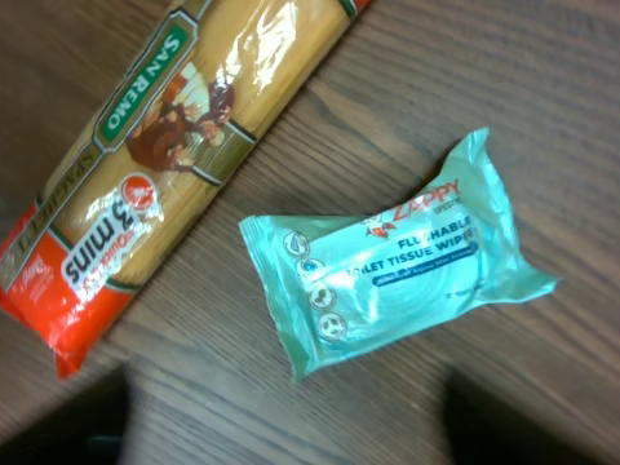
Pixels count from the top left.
Q1. Looking at this photo, what's the depth of the spot at (530,184)?
A1. 21.0 centimeters

Q2. Looking at this photo, what's the depth of the spot at (83,248)?
A2. 21.1 centimeters

Q3. Estimate the camera's range to the spot at (199,185).
A3. 20.8 centimeters

Q4. What depth does the camera see the spot at (403,287) at?
A4. 19.5 centimeters

